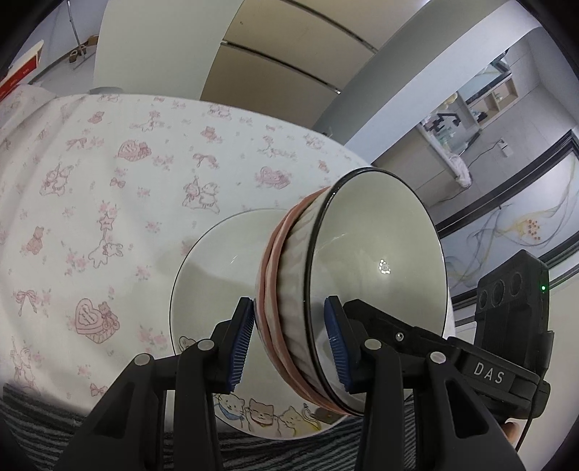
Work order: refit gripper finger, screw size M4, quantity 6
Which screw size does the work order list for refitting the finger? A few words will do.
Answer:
M4 screws
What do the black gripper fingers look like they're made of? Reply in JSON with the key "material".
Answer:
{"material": "plastic"}
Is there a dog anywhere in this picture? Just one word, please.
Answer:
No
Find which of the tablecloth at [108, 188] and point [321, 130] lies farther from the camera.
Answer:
Point [321, 130].
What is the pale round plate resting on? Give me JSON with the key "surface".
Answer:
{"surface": "white cloth with a pink pattern"}
